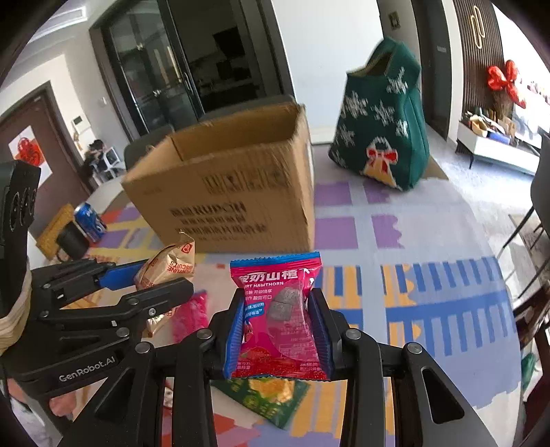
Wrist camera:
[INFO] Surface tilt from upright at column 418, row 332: 90 degrees
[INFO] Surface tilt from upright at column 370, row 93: 10 degrees
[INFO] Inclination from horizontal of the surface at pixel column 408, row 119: 67 degrees
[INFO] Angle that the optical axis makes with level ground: 42 degrees
